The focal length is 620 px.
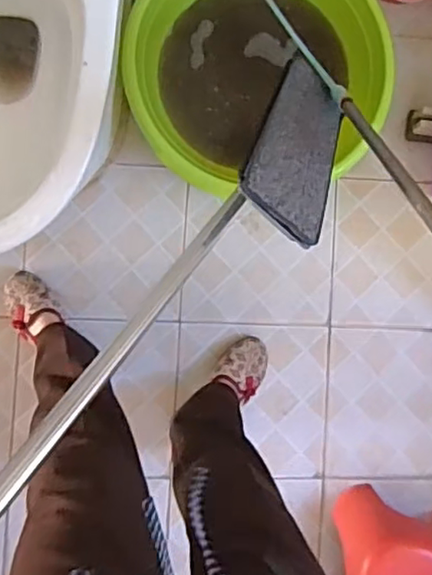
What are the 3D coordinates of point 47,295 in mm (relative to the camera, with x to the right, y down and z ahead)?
(-308, 8, 1185)

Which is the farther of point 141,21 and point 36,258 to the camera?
point 36,258

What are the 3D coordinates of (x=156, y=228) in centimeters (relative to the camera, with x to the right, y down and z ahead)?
(-11.6, -11.8, 121.5)

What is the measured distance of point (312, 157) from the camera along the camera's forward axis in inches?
29.75

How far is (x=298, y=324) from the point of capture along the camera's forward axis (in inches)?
49.41

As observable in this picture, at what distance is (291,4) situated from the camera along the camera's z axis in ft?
3.600

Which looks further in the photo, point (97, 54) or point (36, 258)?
point (36, 258)

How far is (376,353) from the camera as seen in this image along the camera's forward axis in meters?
1.273

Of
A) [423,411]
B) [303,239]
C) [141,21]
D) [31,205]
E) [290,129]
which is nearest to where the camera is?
[303,239]

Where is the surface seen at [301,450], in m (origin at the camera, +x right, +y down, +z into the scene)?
(0.172, 0.311, 1.280)

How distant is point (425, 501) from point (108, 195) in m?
0.879

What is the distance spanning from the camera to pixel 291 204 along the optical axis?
664 mm

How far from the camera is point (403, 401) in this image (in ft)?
4.237

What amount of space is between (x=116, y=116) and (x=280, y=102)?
1.549ft

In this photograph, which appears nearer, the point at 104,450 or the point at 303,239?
the point at 303,239

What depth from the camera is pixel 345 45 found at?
109.8cm

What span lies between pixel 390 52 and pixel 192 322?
633 millimetres

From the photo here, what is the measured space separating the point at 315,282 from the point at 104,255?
42.0 centimetres

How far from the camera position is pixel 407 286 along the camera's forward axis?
1.259 m

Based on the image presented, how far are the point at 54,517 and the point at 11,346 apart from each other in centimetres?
53.5

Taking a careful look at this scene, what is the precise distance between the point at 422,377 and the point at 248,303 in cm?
39.2

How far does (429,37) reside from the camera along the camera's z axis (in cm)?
118.6

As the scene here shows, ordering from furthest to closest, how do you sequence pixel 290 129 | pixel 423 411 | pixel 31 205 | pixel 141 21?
pixel 423 411 → pixel 141 21 → pixel 31 205 → pixel 290 129
